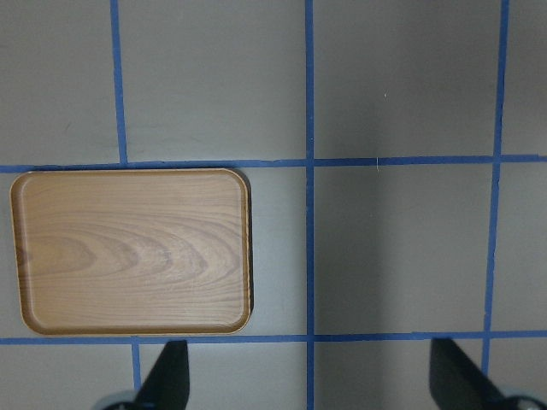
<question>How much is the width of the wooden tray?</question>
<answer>31.2cm</answer>
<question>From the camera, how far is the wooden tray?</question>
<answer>52.7cm</answer>
